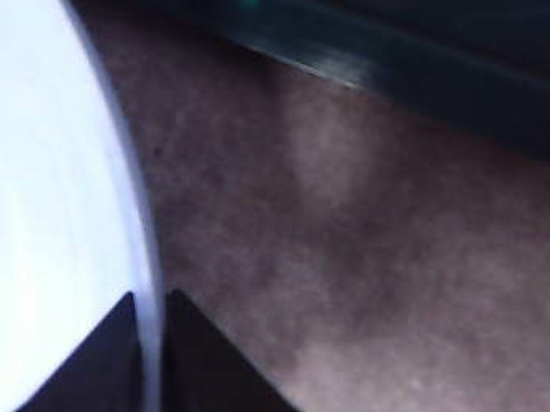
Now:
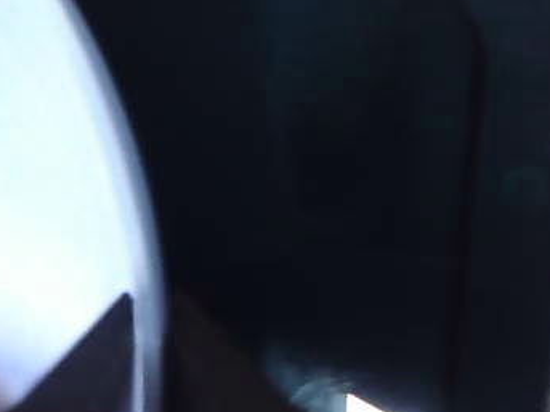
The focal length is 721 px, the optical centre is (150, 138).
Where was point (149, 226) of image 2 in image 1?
moved
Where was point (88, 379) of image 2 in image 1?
on the gripper
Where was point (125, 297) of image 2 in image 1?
on the gripper
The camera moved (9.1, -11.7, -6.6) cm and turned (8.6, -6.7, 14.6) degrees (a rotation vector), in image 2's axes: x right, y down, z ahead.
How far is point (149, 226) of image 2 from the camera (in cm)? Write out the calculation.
Match in image 1: it moved, so can't triangulate
Depth by eye ≈ 12.8 cm
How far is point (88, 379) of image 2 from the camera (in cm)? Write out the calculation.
Match in image 1: it moves with the camera, so can't triangulate
Depth by eye ≈ 8.9 cm
